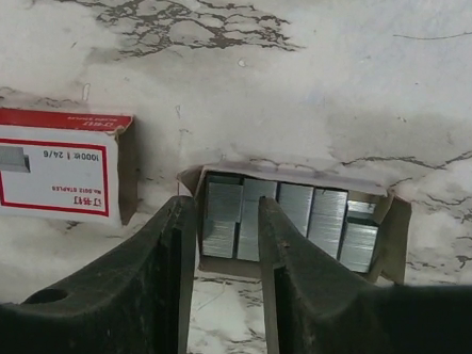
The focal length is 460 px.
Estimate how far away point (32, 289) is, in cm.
20.3
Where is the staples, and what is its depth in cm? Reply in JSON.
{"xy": [321, 220], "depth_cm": 17.4}
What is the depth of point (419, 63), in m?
0.16
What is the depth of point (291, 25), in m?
0.16
